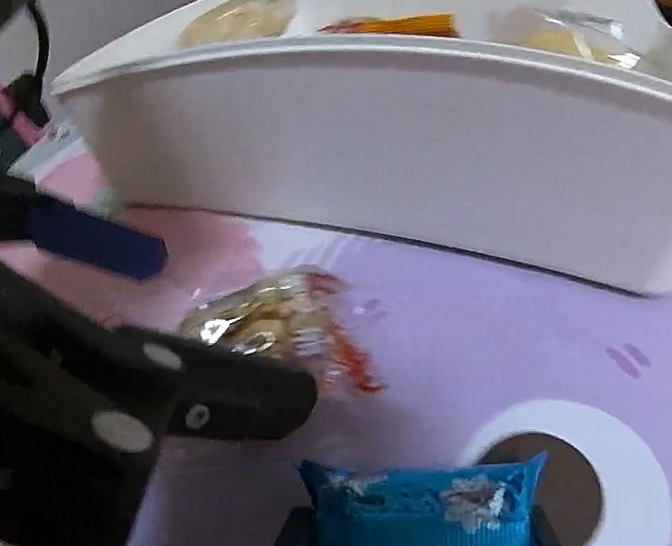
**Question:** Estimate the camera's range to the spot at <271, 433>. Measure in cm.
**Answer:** Roughly 10.3 cm.

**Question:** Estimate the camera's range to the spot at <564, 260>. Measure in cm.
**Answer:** Roughly 16.6 cm.

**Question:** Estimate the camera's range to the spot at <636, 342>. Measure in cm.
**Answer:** Roughly 14.6 cm.

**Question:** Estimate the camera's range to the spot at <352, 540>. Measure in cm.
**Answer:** Roughly 9.0 cm.

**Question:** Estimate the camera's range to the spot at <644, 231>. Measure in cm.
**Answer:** Roughly 13.8 cm.

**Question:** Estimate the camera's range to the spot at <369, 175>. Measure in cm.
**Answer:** Roughly 18.0 cm.

